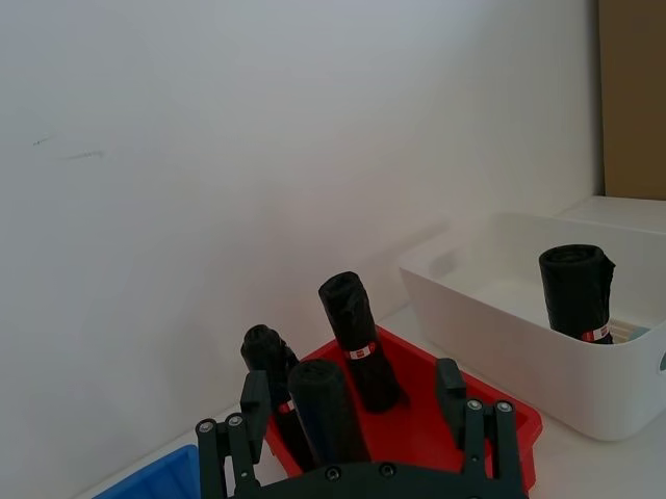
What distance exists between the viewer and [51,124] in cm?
39.6

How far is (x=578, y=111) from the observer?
0.765m

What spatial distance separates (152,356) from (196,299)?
0.081 meters

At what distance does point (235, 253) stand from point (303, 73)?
23.9cm

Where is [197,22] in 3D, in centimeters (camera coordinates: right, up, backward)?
(-15.0, 24.1, -44.2)

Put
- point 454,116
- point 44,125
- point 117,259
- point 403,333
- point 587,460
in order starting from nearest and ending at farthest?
1. point 587,460
2. point 44,125
3. point 117,259
4. point 403,333
5. point 454,116

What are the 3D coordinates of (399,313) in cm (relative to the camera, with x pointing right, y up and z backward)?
(10.0, -10.8, -63.9)

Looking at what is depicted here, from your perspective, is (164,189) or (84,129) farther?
(164,189)

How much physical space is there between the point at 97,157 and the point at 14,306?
0.557 ft

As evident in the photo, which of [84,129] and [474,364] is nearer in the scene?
[84,129]

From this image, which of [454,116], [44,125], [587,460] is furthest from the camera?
[454,116]

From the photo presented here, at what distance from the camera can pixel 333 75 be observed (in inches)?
20.77

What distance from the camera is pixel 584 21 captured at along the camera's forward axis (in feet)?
2.389

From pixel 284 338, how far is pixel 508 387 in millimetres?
284

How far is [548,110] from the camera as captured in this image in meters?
0.728

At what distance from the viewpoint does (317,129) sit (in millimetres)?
531

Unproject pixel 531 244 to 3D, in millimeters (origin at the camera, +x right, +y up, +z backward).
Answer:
(268, -1, -558)

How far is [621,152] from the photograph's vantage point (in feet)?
2.439

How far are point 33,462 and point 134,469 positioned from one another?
102 millimetres

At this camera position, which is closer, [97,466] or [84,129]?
[84,129]

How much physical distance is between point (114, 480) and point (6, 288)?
0.253 m

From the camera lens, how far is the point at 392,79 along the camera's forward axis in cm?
57.0

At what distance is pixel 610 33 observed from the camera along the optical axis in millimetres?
686
